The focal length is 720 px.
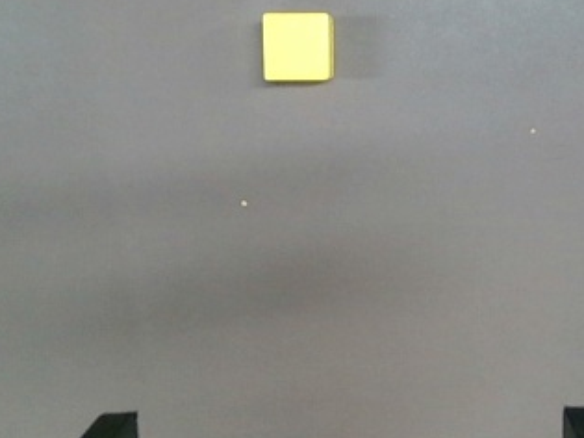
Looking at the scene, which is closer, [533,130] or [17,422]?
[533,130]

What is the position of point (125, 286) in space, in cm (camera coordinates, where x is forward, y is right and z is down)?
(64.2, -13.9, 5.6)

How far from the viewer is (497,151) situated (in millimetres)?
569

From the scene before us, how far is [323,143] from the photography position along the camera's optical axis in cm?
59.0

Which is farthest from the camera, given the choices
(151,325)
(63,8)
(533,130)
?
(151,325)

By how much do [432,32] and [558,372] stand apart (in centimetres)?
30.8

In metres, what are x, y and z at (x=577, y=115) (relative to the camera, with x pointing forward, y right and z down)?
(0.553, 0.231, -0.083)

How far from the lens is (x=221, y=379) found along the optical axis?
25.50 inches

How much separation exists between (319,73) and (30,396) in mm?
385

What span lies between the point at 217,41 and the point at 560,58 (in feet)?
0.910

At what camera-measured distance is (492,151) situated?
570 millimetres

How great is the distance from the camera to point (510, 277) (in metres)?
0.591

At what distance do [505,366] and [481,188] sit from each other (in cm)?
15.7

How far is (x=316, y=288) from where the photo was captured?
2.026 ft

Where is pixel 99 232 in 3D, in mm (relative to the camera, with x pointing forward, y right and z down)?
(635, -159, 10)

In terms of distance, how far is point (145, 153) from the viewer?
0.614 m

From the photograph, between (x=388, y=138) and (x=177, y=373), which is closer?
(x=388, y=138)

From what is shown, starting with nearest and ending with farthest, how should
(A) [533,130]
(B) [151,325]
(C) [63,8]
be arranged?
(A) [533,130], (C) [63,8], (B) [151,325]

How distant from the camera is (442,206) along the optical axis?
0.586 metres

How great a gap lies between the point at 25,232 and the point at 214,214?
6.37 inches

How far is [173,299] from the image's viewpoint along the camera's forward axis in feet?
2.094

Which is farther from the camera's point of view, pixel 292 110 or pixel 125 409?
pixel 125 409

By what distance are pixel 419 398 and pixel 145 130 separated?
32.4cm
